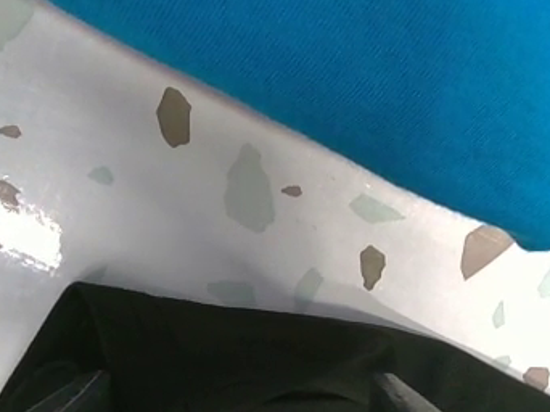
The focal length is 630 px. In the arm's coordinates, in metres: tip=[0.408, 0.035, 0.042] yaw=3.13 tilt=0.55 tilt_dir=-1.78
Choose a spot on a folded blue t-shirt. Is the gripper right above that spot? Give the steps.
Folded blue t-shirt: at (394, 20)
Going straight down, the gripper lands at: (234, 346)
Gap right in the image: about 0.018 m
Gap up in the image: about 0.076 m
Image right, in the arm's axes = (cos(yaw), sin(yaw)) = (cos(3.13), sin(3.13)) = (-1.000, 0.012)
Image up, in the arm's axes = (-sin(yaw), cos(yaw)) = (-0.012, -1.000)
Move = gap right * image right + gap up * image up = 0.018 * (-1.000, 0.012) + 0.076 * (-0.012, -1.000) = (-0.019, -0.076) m
Goal = tip + move = (0.408, 0.035) + (-0.019, -0.076) = (0.389, -0.041) m
Length of the move = sqrt((-0.019)^2 + (-0.076)^2) = 0.078 m
Lined up (within 0.02 m)? 0.078 >= 0.02, so no
